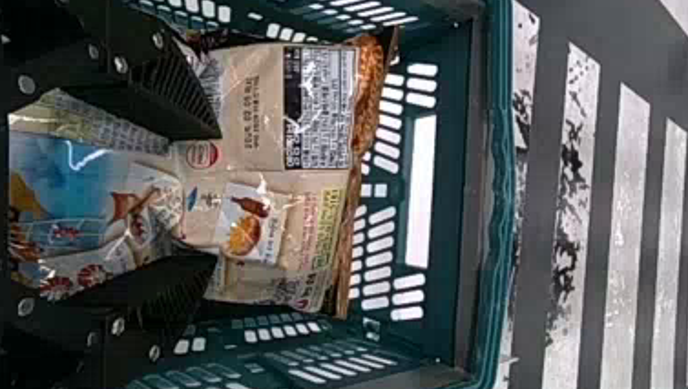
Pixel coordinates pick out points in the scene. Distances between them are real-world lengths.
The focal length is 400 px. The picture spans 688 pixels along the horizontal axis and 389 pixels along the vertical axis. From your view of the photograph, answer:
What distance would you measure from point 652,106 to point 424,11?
11.888 ft

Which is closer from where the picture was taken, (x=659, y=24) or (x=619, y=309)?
(x=619, y=309)

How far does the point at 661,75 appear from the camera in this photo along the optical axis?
120.73 inches

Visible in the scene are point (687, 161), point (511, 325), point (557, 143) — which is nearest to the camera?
point (511, 325)

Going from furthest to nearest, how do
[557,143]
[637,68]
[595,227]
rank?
[637,68] > [595,227] > [557,143]

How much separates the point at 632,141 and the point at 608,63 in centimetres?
61.9

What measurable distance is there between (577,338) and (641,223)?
117.4 cm

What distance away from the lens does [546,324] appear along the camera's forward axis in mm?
2062

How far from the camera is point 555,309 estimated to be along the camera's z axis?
6.958 feet

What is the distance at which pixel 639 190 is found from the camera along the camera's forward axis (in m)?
2.82

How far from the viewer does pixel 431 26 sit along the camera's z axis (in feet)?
0.69

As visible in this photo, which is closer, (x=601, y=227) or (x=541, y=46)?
(x=541, y=46)

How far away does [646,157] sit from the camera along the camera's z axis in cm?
291.2

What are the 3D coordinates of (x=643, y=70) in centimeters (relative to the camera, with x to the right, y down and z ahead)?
(214.6, -89.2, 283.9)

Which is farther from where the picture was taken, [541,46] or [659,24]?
[659,24]

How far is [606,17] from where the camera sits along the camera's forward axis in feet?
8.07

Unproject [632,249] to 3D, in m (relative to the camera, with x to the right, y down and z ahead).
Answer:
(2.013, 0.383, 2.762)

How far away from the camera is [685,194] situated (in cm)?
348.9

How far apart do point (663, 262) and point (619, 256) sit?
2.963 ft

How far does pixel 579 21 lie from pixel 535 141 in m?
0.86

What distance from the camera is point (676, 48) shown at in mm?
3280

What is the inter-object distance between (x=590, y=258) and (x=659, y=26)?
2034 mm

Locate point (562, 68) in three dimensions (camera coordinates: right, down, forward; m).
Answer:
(1.174, -0.677, 2.123)
